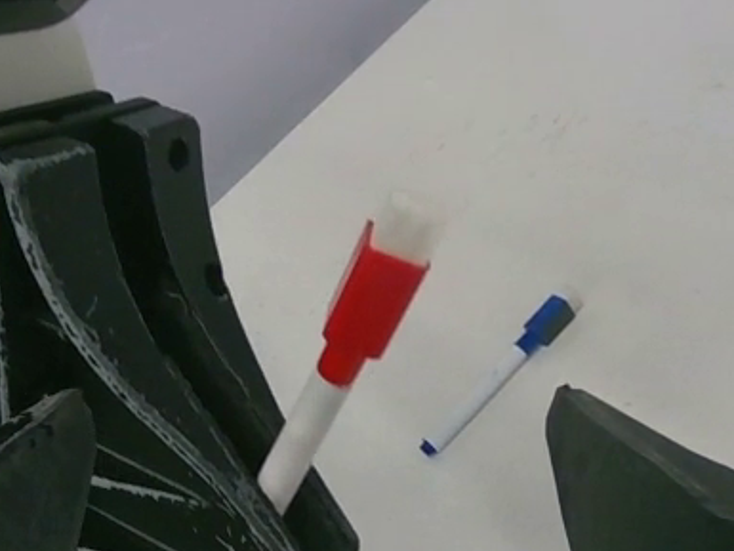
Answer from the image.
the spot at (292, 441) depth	17.6 cm
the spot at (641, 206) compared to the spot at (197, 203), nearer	the spot at (197, 203)
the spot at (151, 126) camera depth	18.7 cm
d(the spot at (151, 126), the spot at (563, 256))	31.0 cm
